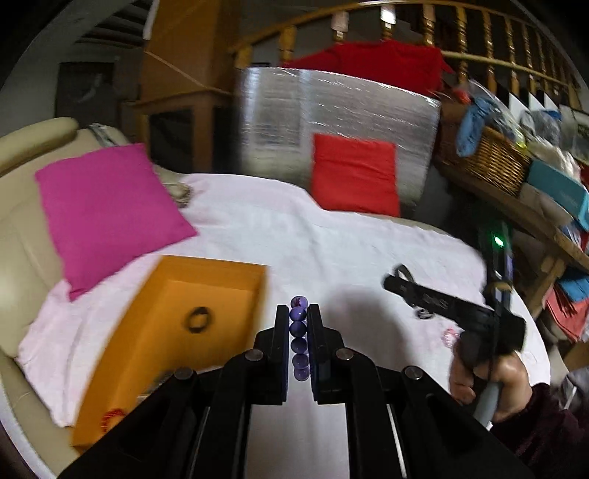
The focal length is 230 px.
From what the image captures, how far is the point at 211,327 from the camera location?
1.047 feet

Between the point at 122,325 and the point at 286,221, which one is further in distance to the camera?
the point at 286,221

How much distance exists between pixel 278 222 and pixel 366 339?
424mm

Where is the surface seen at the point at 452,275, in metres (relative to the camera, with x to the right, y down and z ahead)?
(0.420, 0.059, 0.494)

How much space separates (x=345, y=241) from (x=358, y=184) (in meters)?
0.43

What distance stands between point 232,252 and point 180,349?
27.1 centimetres

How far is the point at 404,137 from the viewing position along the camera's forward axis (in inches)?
36.63

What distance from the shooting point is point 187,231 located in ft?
1.85

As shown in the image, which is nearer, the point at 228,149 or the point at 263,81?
the point at 263,81

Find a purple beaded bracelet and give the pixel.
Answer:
(299,337)

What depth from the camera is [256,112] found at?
954mm

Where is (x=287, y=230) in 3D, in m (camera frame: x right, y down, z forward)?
(-0.018, -0.064, 0.627)

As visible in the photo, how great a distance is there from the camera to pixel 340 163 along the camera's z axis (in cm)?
93.9

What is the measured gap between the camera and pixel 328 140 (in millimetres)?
963

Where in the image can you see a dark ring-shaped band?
(199, 319)

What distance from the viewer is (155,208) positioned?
1.635 feet

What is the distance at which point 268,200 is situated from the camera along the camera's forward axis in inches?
27.76

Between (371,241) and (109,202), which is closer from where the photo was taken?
(109,202)

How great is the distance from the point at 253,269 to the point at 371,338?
221 millimetres
